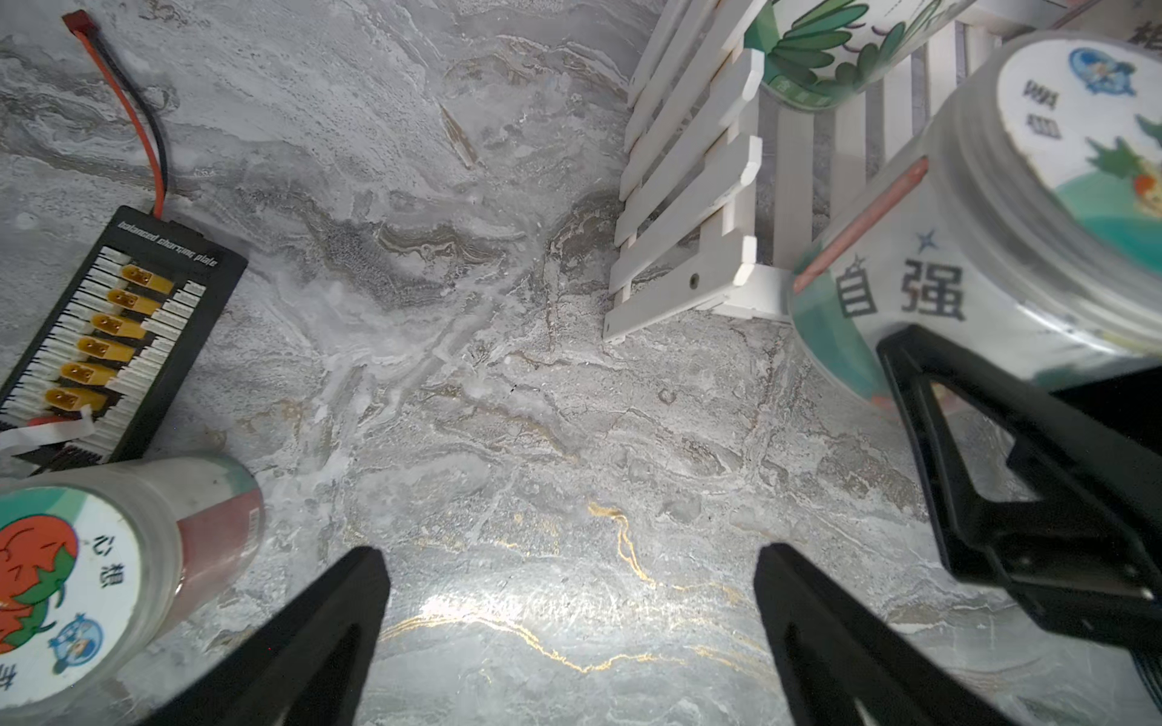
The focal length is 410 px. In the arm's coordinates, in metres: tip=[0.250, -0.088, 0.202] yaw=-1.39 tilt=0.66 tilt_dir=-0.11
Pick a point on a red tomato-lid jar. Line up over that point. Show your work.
Red tomato-lid jar: pixel (94, 584)
Spot straight below the gripper: (512, 466)
Gap right in the picture ≈ -0.170 m
Gap up in the picture ≈ -0.028 m
Picture right, in the arm's axes = (cos(yaw), sin(yaw)) = (cos(-1.39), sin(-1.39)) = (0.180, -0.984)
Picture up, in the arm's axes = (-sin(yaw), cos(yaw)) = (0.984, 0.180)
Move = gap right × picture right + gap up × picture up = -0.170 × (0.180, -0.984) + (-0.028) × (0.984, 0.180) = (-0.058, 0.162) m
Target = tip + move = (0.250, -0.088) + (-0.058, 0.162) = (0.192, 0.074) m
Distance to move = √((-0.058)² + 0.162²) = 0.172 m
Lined up before the move (within 0.02 m)? 0.172 ≥ 0.02, so no
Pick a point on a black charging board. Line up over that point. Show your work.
Black charging board: pixel (114, 339)
Spot straight below the gripper: (512, 466)
Gap right in the picture ≈ -0.226 m
Gap up in the picture ≈ 0.074 m
Picture right, in the arm's axes = (cos(yaw), sin(yaw)) = (cos(-1.39), sin(-1.39)) = (0.180, -0.984)
Picture up, in the arm's axes = (-sin(yaw), cos(yaw)) = (0.984, 0.180)
Move = gap right × picture right + gap up × picture up = -0.226 × (0.180, -0.984) + 0.074 × (0.984, 0.180) = (0.032, 0.236) m
Target = tip + move = (0.250, -0.088) + (0.032, 0.236) = (0.282, 0.148) m
Distance to move = √(0.032² + 0.236²) = 0.238 m
Lined up before the move (within 0.02 m)? 0.238 ≥ 0.02, so no
